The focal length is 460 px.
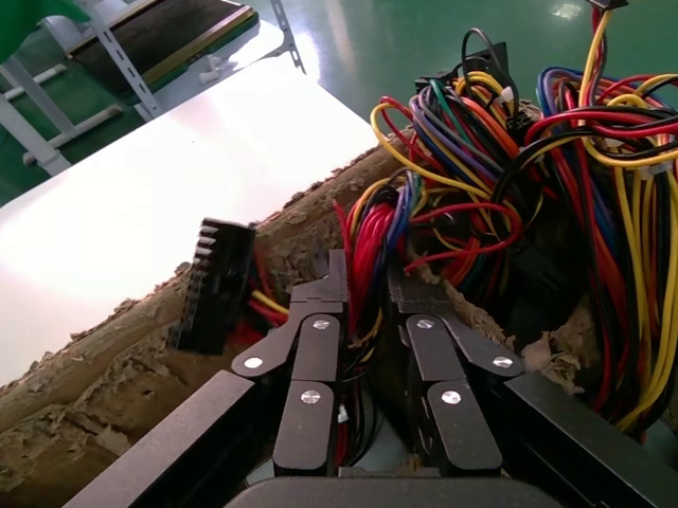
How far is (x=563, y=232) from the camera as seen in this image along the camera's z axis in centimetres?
16.8

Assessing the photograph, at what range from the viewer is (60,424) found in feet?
0.601

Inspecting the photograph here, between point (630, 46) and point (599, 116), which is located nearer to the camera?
point (599, 116)

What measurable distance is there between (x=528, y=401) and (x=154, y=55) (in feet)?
5.544

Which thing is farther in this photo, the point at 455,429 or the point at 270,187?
the point at 270,187

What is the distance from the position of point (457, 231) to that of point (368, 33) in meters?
2.274

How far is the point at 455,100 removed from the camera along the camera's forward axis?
0.161 metres

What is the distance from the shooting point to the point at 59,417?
0.596ft

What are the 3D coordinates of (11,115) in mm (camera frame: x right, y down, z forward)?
(-819, -345, 1137)

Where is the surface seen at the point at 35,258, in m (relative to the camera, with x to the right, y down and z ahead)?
(-0.460, 0.007, 0.689)

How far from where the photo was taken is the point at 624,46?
1674mm

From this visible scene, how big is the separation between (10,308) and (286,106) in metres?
0.510

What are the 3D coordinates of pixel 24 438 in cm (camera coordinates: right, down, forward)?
(-12.5, 7.4, 18.0)

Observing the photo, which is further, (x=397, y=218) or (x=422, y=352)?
(x=397, y=218)

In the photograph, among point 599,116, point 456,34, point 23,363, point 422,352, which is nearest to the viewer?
point 422,352

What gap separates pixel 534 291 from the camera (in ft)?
0.570

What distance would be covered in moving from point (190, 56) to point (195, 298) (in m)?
1.517

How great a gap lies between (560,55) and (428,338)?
1.996m

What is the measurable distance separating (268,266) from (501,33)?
2.098 metres

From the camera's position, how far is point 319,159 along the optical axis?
0.667 m

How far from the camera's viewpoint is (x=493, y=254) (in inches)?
6.78

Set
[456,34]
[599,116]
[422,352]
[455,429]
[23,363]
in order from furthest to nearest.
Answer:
[456,34] → [23,363] → [599,116] → [422,352] → [455,429]

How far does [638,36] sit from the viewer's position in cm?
168.5
